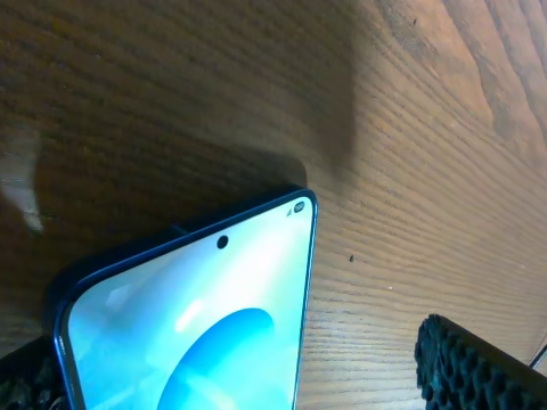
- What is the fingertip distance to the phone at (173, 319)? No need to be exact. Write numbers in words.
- Two centimetres.
